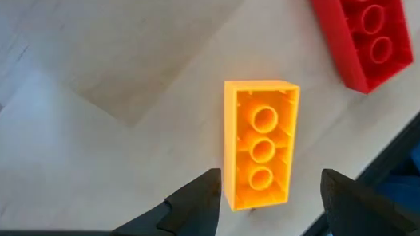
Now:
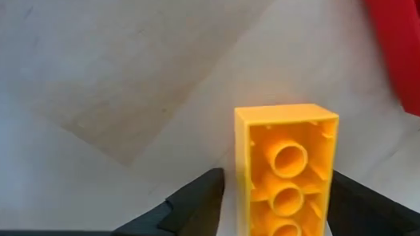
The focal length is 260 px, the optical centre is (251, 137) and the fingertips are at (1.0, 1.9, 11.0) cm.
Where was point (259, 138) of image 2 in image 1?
[243, 101]
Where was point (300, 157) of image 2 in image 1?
[272, 117]
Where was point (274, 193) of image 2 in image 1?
[253, 144]
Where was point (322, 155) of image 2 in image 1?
[288, 116]
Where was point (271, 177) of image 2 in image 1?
[251, 132]
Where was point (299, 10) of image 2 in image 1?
[264, 8]
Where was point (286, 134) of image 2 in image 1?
[262, 99]
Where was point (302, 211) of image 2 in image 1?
[273, 160]
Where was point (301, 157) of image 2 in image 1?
[273, 117]
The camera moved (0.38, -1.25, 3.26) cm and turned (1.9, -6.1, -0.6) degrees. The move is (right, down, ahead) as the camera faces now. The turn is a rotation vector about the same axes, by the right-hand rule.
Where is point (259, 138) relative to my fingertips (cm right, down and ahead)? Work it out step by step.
Match in image 1: (243, 101)
Lens distortion: small
Corrected for the turn = (243, 101) rotated by (-1.9, 6.1, 0.6) degrees = (271, 110)
Shift in y = 110 - 138 = -28 px
Pixels from centre = 110 - 137 = -27 px
Depth = (focal length * move down - pixels from centre * move ahead) / shift = (260 * (-1.25) - (-27) * 3.26) / (-28) = (-325 - (-88.02)) / (-28) = -236.98 / (-28) = 8.5 cm
Right of the camera = (x - centre x) * depth / focal length = (259 - 251) * 8.5 / 260 = 0.3 cm
Down from the camera = (y - centre y) * depth / focal length = (138 - 137) * 8.5 / 260 = 0.0 cm
From the fingertips = (right, down, depth) - fingertips = (0.3, 0.0, 8.5) - (1.0, 1.9, 11.0) = (-0.7, -1.9, -2.5) cm
Between the fingers? no
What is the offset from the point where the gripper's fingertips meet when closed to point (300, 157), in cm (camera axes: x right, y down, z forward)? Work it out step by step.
Match in image 1: (272, 117)
Lens distortion: small
Corrected for the turn = (272, 117) rotated by (-1.9, 6.1, 0.6) degrees = (300, 126)
Shift in y = 126 - 157 = -31 px
Pixels from centre = 126 - 137 = -11 px
Depth = (focal length * move down - pixels from centre * move ahead) / shift = (260 * (-1.25) - (-11) * 3.26) / (-31) = (-325 - (-35.86)) / (-31) = -289.14 / (-31) = 9.3 cm
Right of the camera = (x - centre x) * depth / focal length = (300 - 251) * 9.3 / 260 = 1.8 cm
Down from the camera = (y - centre y) * depth / focal length = (157 - 137) * 9.3 / 260 = 0.7 cm
From the fingertips = (right, down, depth) - fingertips = (1.8, 0.7, 9.3) - (1.0, 1.9, 11.0) = (0.8, -1.2, -1.7) cm
Between the fingers? maybe
